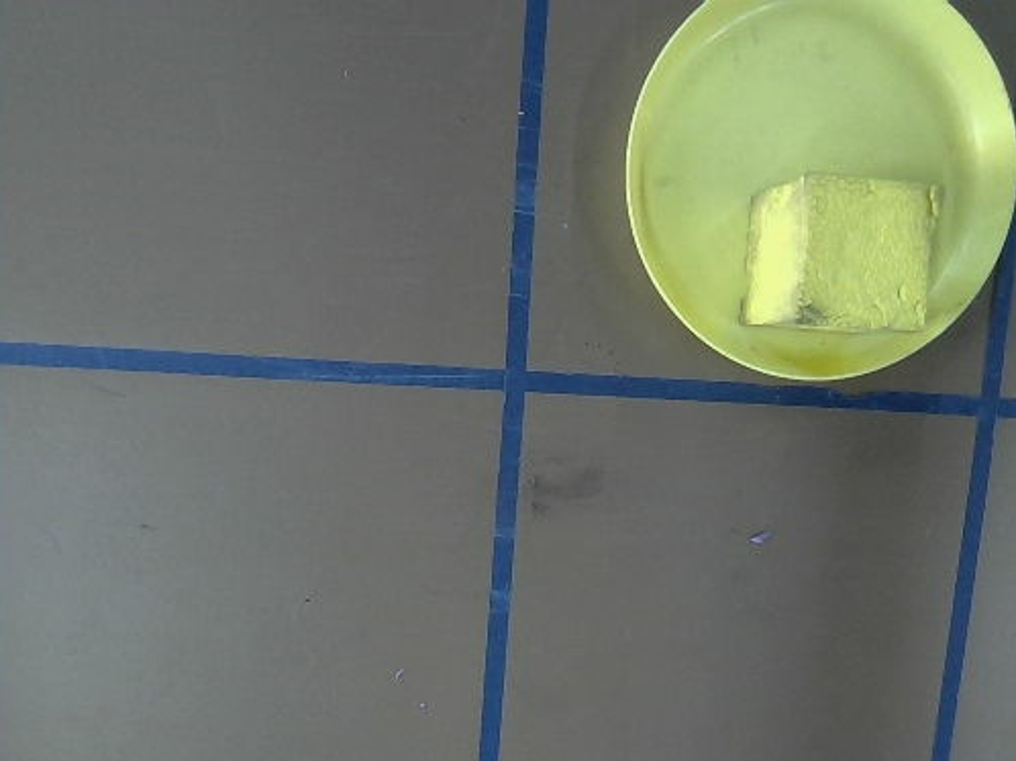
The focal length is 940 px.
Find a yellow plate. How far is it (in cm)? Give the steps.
Location: (766, 92)
Opposite edges: (627, 189), (1014, 189)
Size in pixels = 1014 - 627 = 387 px
Real size ≈ 18.3 cm
Distance = focal length × real size / size in pixels = 940 × 18.3 / 387 = 44.4 cm
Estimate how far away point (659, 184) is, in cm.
43.4
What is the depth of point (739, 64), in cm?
42.9
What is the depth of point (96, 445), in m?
0.43
